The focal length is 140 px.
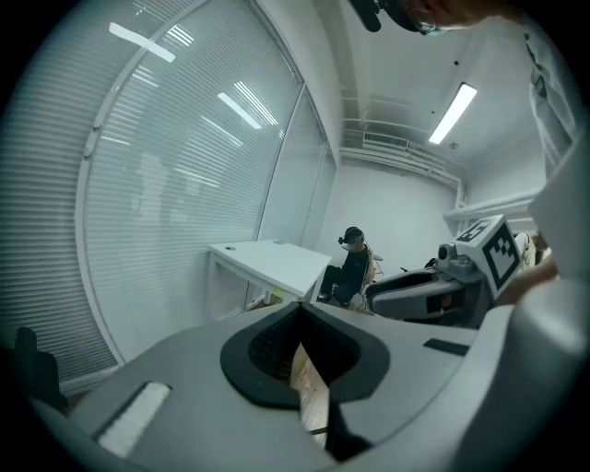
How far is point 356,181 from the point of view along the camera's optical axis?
9.844 ft

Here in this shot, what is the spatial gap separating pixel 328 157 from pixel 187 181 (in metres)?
2.372

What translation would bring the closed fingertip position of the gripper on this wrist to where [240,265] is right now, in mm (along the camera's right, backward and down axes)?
(-271, -522, 90)

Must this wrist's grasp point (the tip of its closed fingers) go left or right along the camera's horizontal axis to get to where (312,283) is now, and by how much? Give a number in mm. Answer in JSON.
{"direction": "right", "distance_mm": 71}

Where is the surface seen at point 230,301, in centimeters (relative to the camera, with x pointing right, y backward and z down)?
(-54.9, -106.2, 57.2)

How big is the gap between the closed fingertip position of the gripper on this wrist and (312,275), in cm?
63.1

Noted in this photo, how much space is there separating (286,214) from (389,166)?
3034 mm

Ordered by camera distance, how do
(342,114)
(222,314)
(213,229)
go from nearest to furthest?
1. (213,229)
2. (222,314)
3. (342,114)

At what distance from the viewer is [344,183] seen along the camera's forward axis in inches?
121.13

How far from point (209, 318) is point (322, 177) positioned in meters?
2.382

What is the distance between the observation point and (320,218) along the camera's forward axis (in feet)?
9.160

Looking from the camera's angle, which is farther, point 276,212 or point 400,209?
point 400,209

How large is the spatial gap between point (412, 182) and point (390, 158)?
34.83 inches

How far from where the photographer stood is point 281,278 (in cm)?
57.8

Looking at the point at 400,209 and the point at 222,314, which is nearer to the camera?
the point at 222,314

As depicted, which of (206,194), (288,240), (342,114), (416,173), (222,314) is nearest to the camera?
(206,194)

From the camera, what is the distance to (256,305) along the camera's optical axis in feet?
4.640

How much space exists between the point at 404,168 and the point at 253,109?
3.231m

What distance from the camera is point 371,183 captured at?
289.5 cm

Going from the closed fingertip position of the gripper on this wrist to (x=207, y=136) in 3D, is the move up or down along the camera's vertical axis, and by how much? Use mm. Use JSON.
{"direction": "up", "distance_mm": 559}

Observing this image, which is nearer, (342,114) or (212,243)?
(212,243)

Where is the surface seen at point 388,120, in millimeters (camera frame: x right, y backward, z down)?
(1888, -2025, -2328)

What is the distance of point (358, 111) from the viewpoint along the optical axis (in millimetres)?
2167

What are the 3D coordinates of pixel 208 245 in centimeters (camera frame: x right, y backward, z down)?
(-50.0, -73.0, 6.2)

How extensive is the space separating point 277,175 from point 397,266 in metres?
3.130

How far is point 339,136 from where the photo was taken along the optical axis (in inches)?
97.62

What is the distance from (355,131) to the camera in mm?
2565
